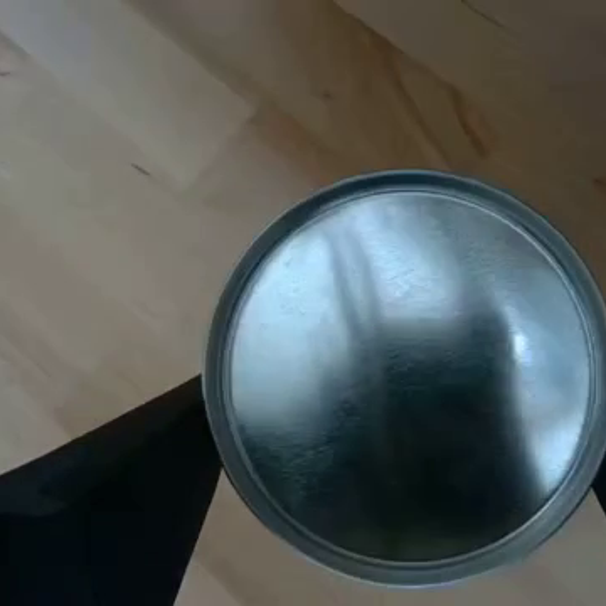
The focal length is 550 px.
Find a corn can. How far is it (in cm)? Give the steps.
Position in the image: (411, 371)
Edge pixels: (343, 182), (479, 572)
Apparent span = √((479 - 343)² + (572 - 182)²) = 413 px
Real span ≈ 6.3 cm
Distance = focal length · real span / apparent span = 550 · 6.3 / 413 = 8.4 cm
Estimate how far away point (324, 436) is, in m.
0.085
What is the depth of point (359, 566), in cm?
8.1
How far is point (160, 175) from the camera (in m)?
0.202
